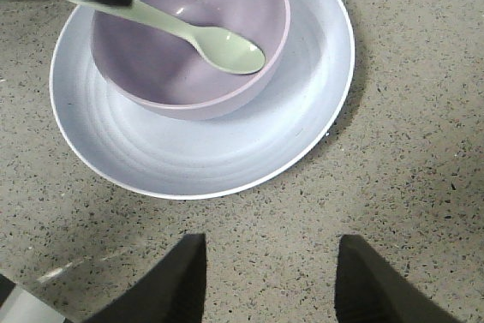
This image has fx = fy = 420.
The mint-green plastic spoon near column 229, row 52 within 6 in of the fingers' ends? (Y/N)
Answer: N.
